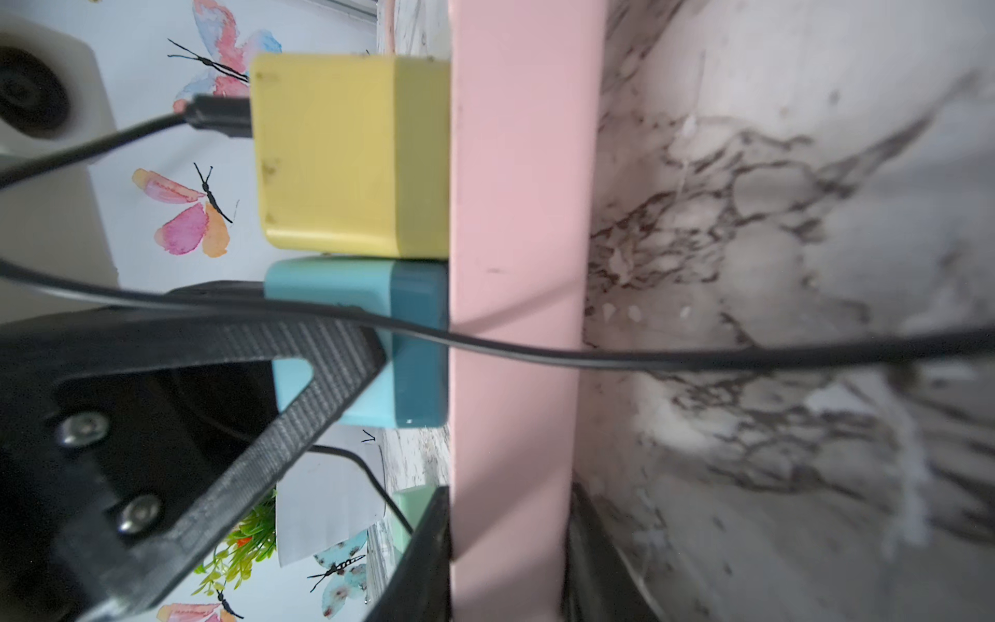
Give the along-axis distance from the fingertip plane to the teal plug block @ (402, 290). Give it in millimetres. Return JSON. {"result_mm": 10}
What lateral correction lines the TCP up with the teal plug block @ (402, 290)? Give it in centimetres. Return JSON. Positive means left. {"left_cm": 2.3}
